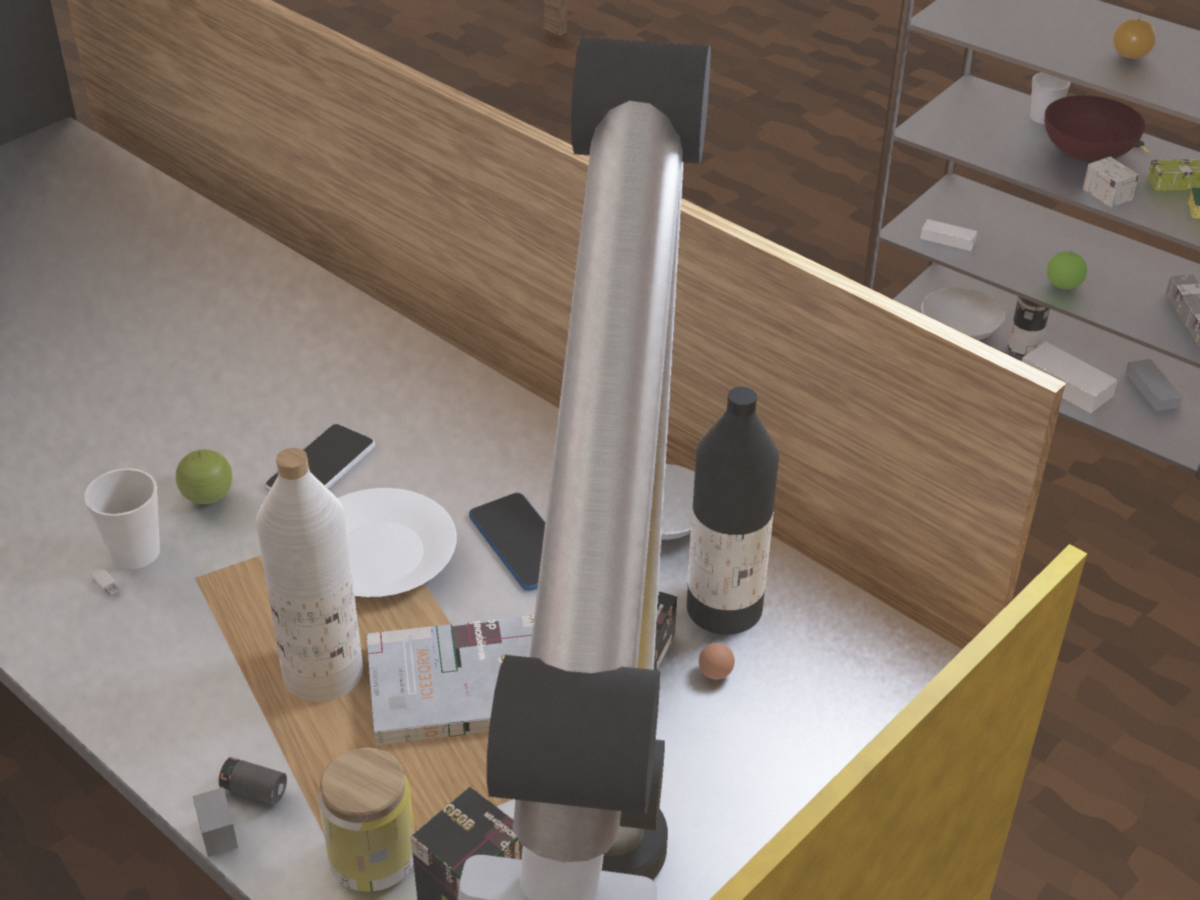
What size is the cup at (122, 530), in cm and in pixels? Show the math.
Real span ≈ 11.5 cm
Edges: (119, 469), (125, 568)
Span in the image = √((125 − 119)² + (568 − 469)²) = 99 px
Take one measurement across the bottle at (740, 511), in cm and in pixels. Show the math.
Real span ≈ 8.5 cm
Edges: (692, 507), (772, 514)
Span in the image = √((772 − 692)² + (514 − 507)²) = 80 px
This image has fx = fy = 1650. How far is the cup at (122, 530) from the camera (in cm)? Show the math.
Depth = focal length × real span / span in the image = 1650 × 11.5 / 99 = 191.7 cm
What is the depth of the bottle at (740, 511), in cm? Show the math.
Depth = focal length × real span / span in the image = 1650 × 8.5 / 80 = 175.3 cm
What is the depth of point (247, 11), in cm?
231.1
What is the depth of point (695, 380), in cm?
202.4
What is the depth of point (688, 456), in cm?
210.8
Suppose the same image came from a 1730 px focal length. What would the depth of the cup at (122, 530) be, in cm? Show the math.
Depth = focal length × real span / span in the image = 1730 × 11.5 / 99 = 201.0 cm
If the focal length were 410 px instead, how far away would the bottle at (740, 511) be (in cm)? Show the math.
Depth = focal length × real span / span in the image = 410 × 8.5 / 80 = 43.6 cm
